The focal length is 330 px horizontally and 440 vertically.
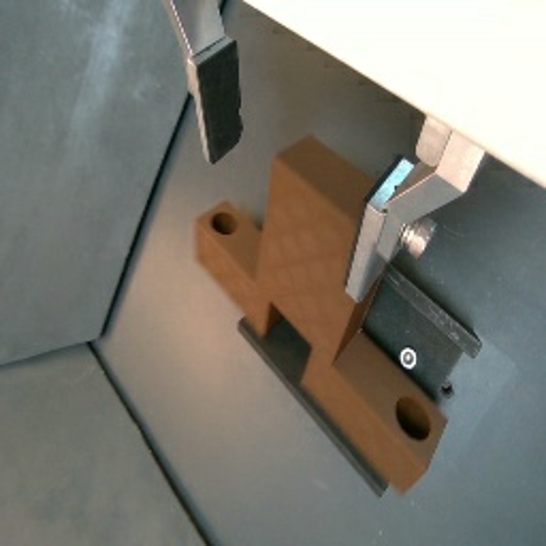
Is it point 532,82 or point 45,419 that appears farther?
point 45,419

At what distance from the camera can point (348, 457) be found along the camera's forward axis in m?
0.20

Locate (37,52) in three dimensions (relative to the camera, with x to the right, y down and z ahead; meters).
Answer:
(-0.190, -0.137, 0.273)

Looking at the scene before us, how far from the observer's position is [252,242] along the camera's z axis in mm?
230

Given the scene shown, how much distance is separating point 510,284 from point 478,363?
0.04m

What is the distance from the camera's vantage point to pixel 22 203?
0.30 m

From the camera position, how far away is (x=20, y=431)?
321 millimetres

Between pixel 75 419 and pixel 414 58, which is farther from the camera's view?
pixel 75 419

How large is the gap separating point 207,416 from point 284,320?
10.9 cm

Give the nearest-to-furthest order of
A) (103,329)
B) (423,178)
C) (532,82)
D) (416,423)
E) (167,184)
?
(532,82) → (423,178) → (416,423) → (167,184) → (103,329)

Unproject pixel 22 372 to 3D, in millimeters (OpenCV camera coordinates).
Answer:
(-258, 79, 348)

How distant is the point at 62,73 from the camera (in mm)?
280

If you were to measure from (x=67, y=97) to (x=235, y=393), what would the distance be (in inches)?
9.46

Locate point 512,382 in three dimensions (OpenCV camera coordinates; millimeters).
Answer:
(141, 47, 189)

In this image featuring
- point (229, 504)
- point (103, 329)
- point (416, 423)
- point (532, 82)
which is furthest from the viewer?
point (103, 329)

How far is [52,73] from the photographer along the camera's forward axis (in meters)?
0.28

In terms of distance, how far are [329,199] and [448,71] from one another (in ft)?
0.28

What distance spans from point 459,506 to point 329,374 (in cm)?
10.3

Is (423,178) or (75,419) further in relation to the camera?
(75,419)

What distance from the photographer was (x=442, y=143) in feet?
0.28

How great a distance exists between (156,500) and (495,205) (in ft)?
1.03

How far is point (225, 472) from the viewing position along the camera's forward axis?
0.926 feet

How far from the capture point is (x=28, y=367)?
13.79 inches
